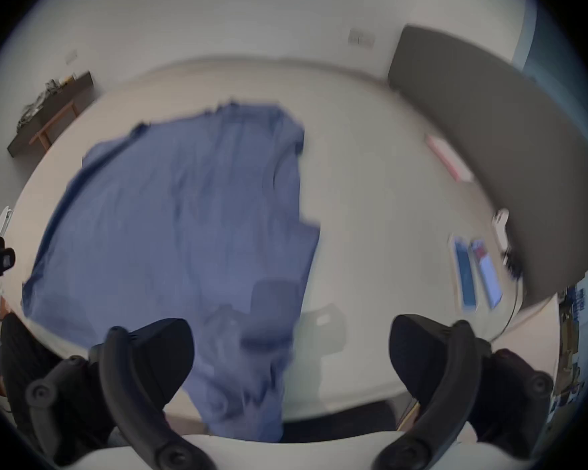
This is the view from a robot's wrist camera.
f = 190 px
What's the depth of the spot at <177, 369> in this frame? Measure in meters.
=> 0.061 m
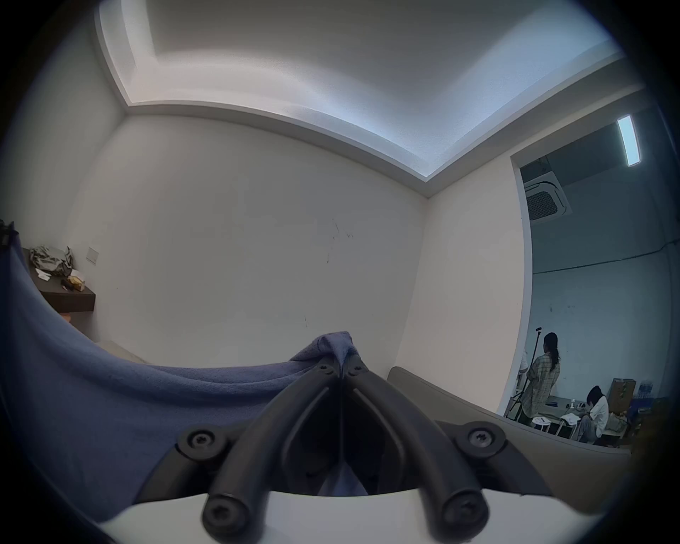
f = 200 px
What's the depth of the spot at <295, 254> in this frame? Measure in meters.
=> 1.207 m
